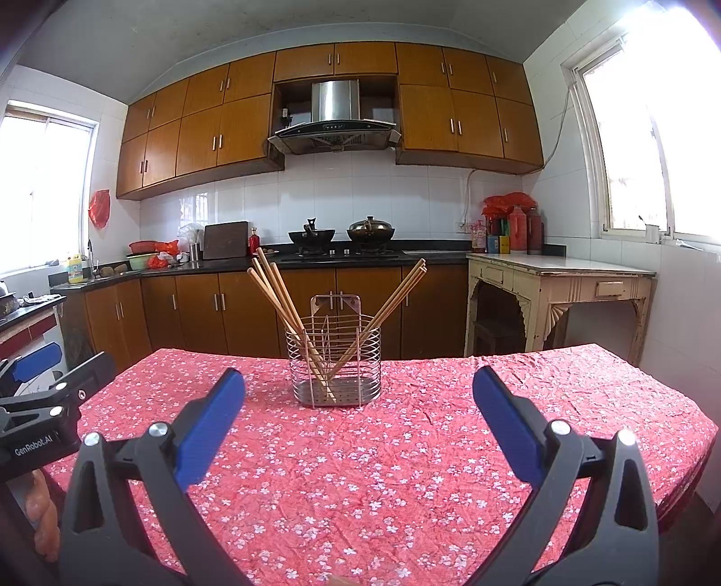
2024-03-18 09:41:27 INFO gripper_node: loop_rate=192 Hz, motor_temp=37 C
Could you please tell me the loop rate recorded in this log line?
The recorded loop rate is 192 Hz.
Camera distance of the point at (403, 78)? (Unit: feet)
Approx. 4.9 feet.
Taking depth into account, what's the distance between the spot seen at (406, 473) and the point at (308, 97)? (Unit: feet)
Approx. 7.9 feet.
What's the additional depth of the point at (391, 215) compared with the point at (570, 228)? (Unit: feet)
Approx. 2.0 feet.
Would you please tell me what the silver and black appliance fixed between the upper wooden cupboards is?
It is a range hood.
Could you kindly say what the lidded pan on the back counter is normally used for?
It is normally used for cooking food.
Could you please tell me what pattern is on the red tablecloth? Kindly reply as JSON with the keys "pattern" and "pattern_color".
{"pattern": "small flowers", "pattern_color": "white"}
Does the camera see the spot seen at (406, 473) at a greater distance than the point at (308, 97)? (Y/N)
N.
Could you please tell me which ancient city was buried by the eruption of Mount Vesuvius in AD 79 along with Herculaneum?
Pompeii
